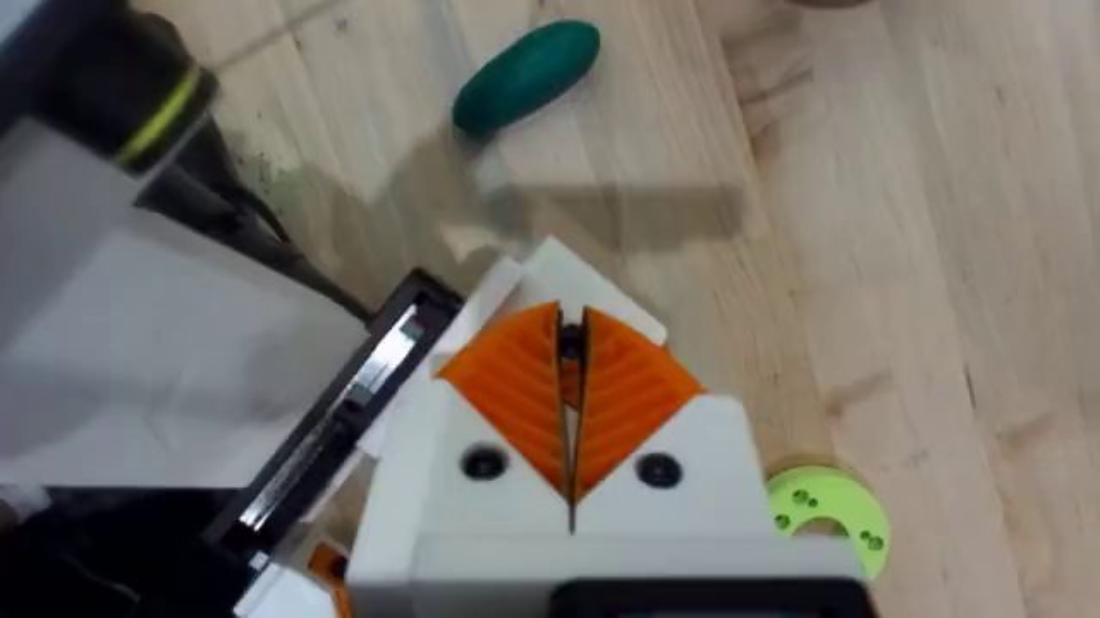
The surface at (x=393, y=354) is 19 centimeters above the table.
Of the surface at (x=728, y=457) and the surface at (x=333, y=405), the surface at (x=333, y=405) is lower.
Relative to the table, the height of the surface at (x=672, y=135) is 0 centimeters.
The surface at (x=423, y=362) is 18 centimeters above the table.
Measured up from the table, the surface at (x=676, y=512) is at 28 centimeters.
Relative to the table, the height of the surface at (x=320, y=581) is 18 centimeters.
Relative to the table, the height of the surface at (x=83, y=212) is 27 centimeters.
